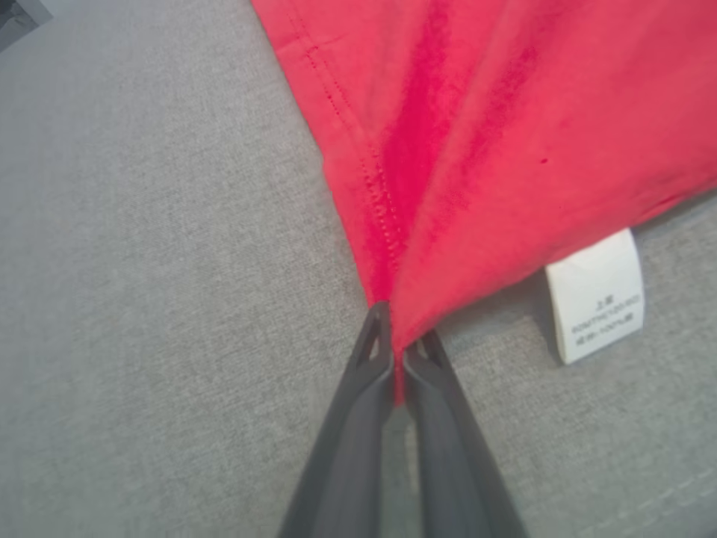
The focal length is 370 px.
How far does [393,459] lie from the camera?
101mm

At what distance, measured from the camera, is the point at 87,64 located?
0.23 metres

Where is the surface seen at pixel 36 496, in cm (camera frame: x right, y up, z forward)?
(-10.2, -7.2, 12.5)

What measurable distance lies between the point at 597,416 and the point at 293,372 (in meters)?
0.09

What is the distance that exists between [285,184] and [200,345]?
0.06m

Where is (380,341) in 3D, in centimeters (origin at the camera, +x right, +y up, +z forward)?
(0.5, -1.7, 8.5)

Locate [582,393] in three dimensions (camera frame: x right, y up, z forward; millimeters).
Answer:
(62, -35, 96)

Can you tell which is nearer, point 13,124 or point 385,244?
point 385,244

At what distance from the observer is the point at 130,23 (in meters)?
0.24

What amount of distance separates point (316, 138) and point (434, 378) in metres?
0.10

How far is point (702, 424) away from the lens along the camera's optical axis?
0.09 meters

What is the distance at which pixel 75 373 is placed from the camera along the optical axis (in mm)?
136

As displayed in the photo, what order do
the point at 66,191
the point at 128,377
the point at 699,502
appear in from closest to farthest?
the point at 699,502
the point at 128,377
the point at 66,191

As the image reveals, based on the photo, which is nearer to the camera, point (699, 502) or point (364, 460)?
point (364, 460)

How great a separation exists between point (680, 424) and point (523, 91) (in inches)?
4.32

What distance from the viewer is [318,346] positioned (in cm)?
11.5

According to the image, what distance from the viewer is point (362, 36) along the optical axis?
0.501ft

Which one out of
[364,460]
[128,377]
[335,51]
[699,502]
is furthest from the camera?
[335,51]

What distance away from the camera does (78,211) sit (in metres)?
0.17

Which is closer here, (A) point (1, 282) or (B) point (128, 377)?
(B) point (128, 377)

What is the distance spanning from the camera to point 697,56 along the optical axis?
0.11 meters

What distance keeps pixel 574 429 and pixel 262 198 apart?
0.12 m

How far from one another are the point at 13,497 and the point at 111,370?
5.0 cm
